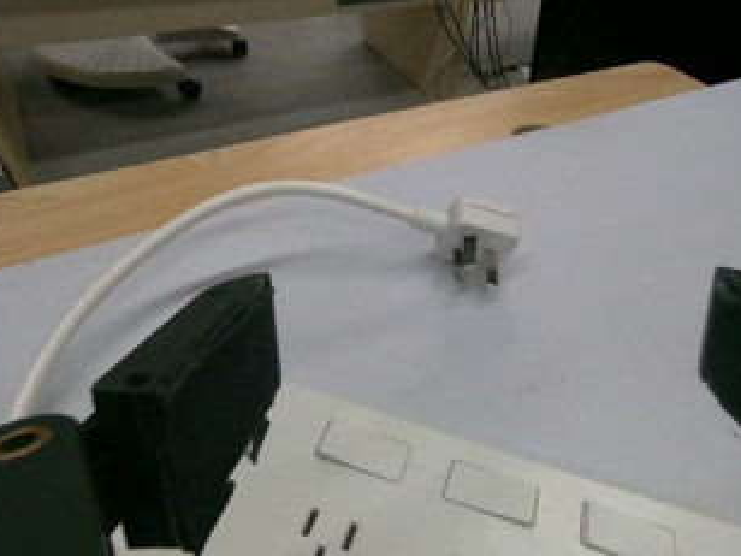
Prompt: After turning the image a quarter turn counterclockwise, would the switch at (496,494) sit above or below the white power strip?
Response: above

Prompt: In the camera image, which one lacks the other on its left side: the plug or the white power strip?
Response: the white power strip

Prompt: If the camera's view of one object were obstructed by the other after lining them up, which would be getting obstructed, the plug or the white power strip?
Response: the plug

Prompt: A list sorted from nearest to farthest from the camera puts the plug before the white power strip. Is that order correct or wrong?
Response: wrong

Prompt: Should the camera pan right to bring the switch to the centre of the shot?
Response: yes

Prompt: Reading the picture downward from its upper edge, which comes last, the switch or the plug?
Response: the switch

